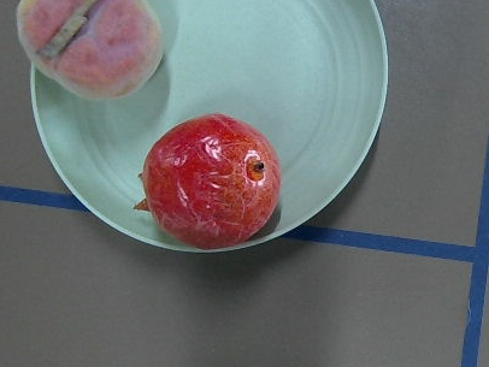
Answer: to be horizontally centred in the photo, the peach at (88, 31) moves right.
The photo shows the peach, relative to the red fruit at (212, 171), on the left.
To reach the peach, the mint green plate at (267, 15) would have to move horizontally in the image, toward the left.
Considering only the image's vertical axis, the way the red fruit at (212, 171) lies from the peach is down.
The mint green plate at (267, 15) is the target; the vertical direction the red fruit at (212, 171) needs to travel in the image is up.
